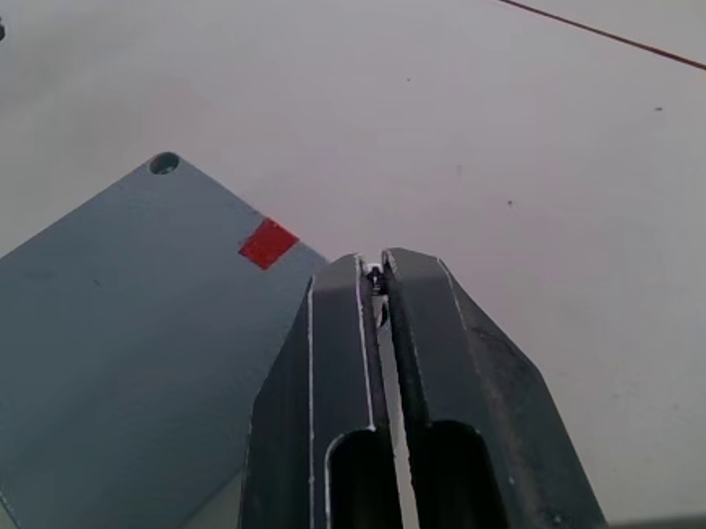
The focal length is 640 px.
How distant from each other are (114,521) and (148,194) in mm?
70

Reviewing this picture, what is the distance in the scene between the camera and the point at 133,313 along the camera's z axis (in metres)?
0.118

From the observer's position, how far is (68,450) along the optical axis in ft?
0.333

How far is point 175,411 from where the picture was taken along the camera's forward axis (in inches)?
4.13

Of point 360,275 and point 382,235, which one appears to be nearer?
point 360,275

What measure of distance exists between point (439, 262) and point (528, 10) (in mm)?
225

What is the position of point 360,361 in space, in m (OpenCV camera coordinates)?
(0.001, 0.011, 0.072)

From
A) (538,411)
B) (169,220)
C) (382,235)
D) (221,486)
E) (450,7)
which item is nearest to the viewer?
(538,411)

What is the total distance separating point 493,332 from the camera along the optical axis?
0.076 m

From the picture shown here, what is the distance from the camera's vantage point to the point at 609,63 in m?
0.251

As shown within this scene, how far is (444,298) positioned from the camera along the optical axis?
79 millimetres

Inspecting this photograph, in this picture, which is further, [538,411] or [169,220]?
[169,220]

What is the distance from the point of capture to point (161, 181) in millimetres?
141

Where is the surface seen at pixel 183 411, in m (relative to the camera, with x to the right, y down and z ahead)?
(-0.028, 0.024, 0.105)

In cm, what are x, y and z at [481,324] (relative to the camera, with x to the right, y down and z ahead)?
(1.5, 0.7, 7.6)

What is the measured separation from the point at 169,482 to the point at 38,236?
0.201ft

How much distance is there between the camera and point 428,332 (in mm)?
73

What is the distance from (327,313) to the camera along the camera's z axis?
89mm

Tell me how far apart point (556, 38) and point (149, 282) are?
0.699 ft

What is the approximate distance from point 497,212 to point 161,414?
133 mm

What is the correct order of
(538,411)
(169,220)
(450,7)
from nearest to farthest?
(538,411) → (169,220) → (450,7)

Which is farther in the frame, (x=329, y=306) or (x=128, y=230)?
(x=128, y=230)
